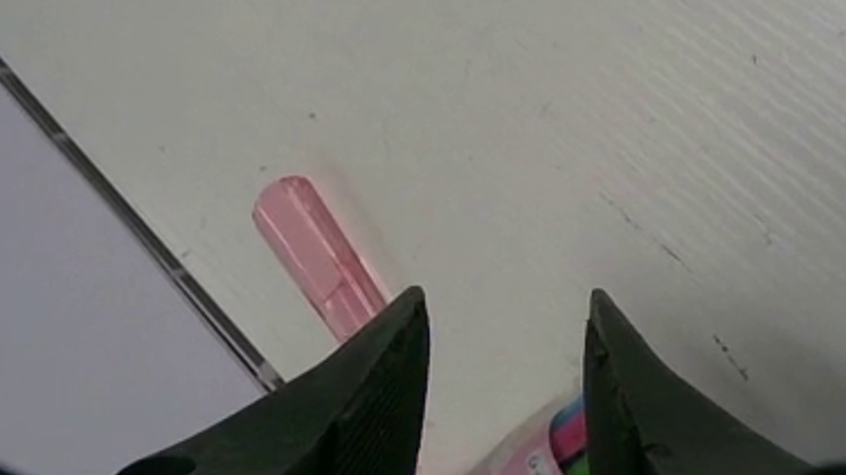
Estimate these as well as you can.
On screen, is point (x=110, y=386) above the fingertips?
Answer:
no
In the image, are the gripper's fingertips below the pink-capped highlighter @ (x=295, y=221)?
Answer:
yes
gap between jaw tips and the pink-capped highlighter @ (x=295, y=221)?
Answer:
0.205m
